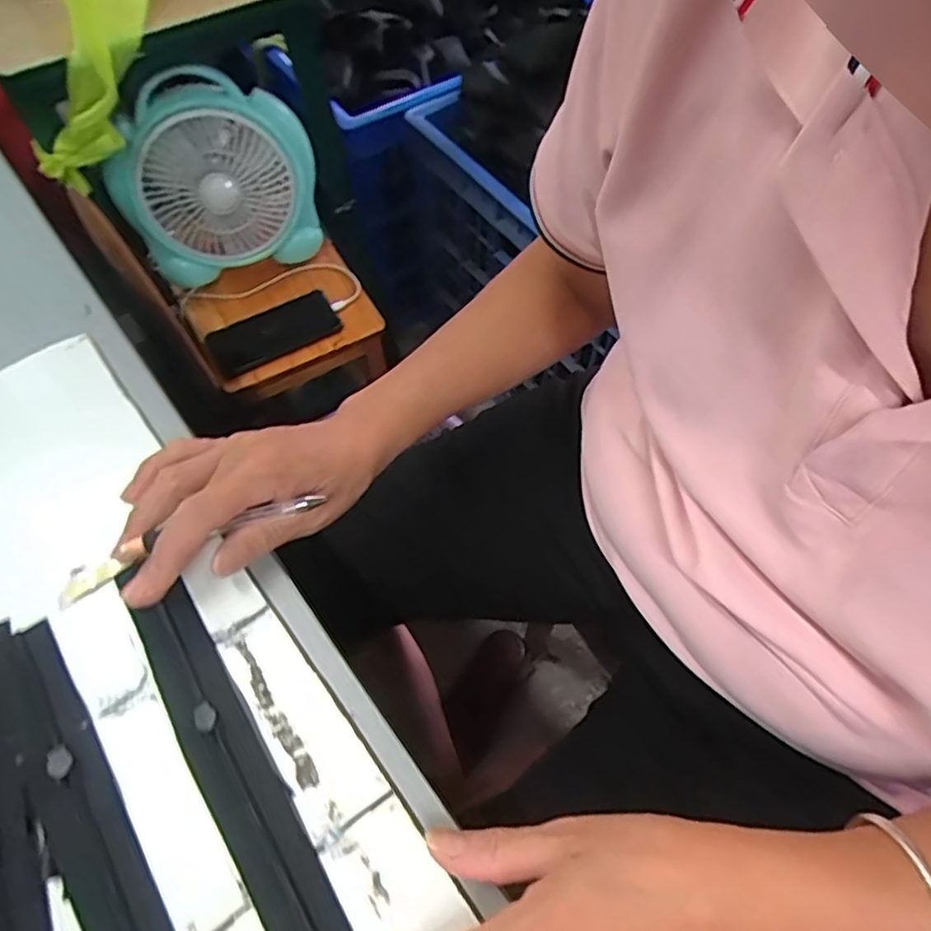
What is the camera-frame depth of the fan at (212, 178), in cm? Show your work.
Opposite edges: (201, 65), (201, 287)
Real span across the line of sight ≈ 28.3 cm
Span in the image = 287 - 65 = 222 px
Focal length ≈ 640 px
Distance from the camera = focal length * real span / span in the image = 640 * 28.3 / 222 = 81.6 cm
